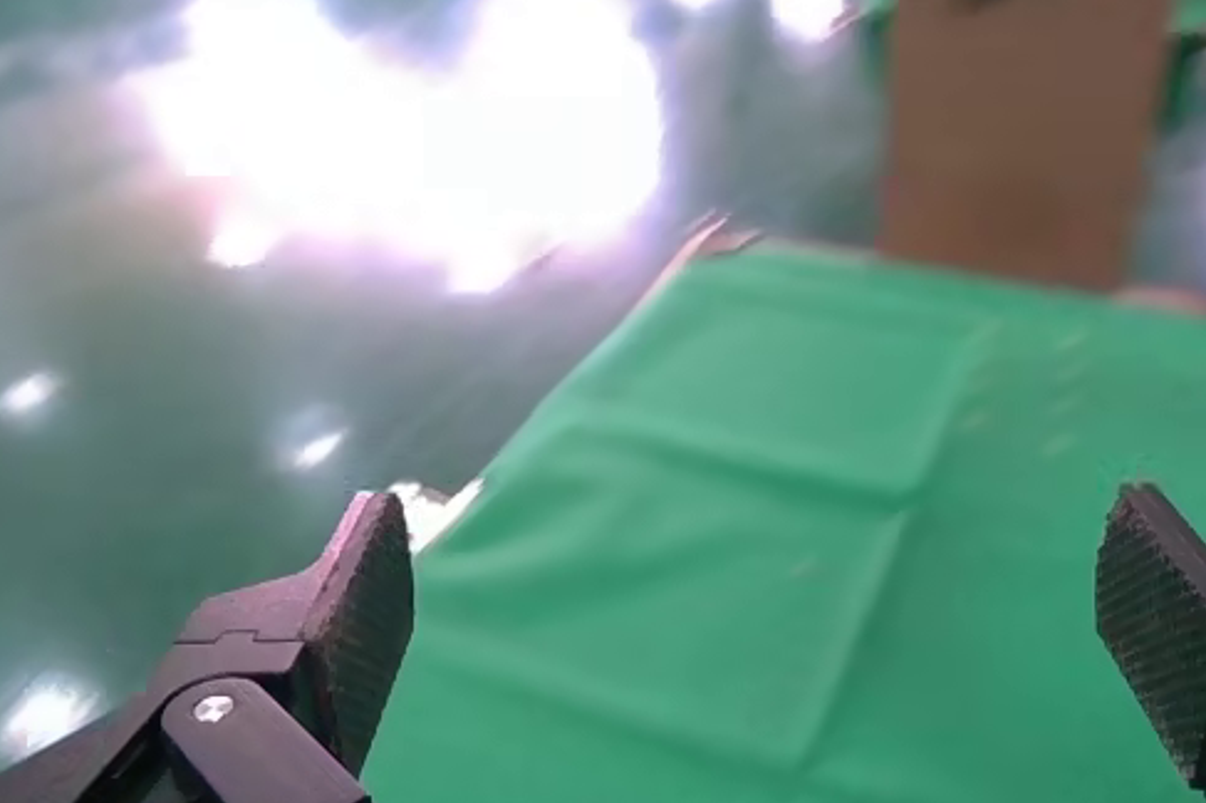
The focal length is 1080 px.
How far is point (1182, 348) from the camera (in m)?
0.965
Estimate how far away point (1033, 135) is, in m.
1.383
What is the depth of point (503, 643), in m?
0.678
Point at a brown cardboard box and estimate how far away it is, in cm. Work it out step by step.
Pixel: (1033, 68)
Edges: (889, 67), (1158, 111)
Size in pixels = √((1158 − 889)² + (111 − 67)²) = 273 px
Actual size ≈ 33.5 cm
Depth = focal length × actual size ÷ size in pixels = 1080 × 33.5 ÷ 273 = 132.5 cm
